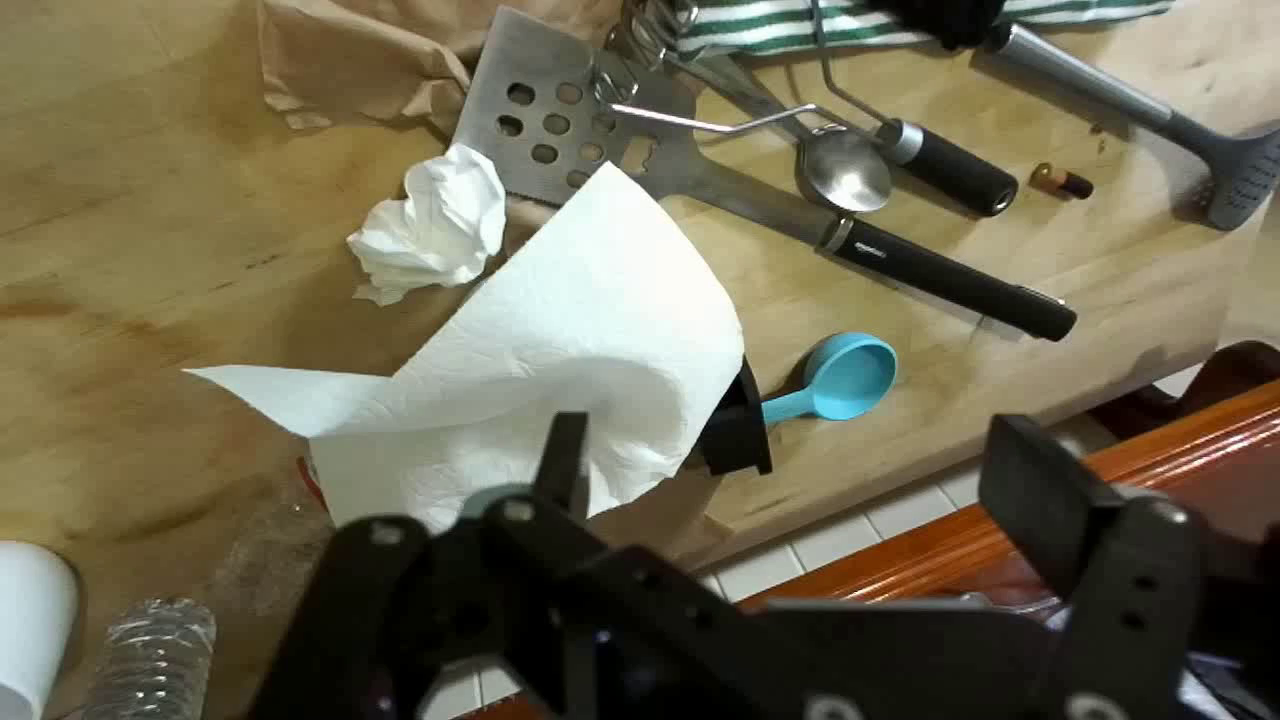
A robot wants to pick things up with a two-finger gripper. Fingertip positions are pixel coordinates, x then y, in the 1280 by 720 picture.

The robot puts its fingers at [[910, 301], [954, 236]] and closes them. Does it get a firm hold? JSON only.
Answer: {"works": true}

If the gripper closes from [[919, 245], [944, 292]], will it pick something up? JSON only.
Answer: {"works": false, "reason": "too_narrow"}

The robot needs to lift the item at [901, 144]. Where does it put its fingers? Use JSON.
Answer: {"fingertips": [[963, 223], [1012, 155]]}

